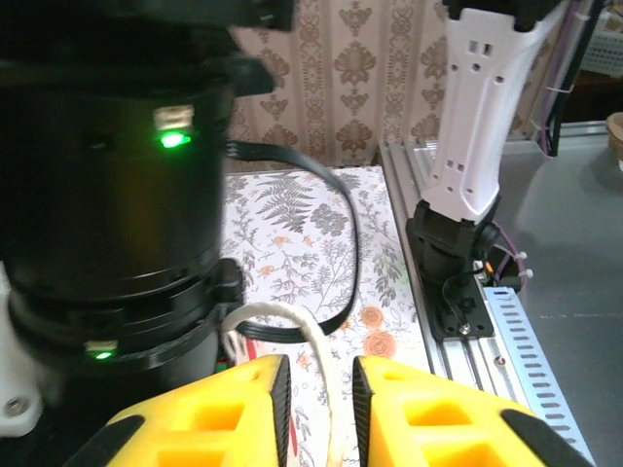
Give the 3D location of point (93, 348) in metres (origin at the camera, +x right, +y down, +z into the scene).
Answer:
(-0.053, 0.028, 0.091)

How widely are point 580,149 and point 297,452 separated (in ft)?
2.29

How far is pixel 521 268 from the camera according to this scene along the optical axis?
1.656ft

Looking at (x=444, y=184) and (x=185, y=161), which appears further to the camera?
(x=444, y=184)

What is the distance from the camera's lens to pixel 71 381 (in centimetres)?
9.6

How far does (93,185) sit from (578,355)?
516 mm

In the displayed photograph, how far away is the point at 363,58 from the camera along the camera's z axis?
0.61 m

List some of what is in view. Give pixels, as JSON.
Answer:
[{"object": "white cord handle", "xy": [292, 316]}]

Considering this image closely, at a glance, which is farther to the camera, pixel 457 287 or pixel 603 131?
pixel 603 131

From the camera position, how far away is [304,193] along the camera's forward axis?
2.127 feet

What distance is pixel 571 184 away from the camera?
623mm

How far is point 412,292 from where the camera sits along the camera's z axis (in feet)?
1.64

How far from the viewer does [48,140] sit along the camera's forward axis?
66 mm

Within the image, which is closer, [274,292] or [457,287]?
[457,287]

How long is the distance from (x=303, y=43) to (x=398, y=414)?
2.046ft

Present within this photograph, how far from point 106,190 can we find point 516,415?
0.08 metres

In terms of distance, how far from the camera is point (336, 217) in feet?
1.98

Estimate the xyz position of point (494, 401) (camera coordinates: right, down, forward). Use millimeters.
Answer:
(32, 30, 68)
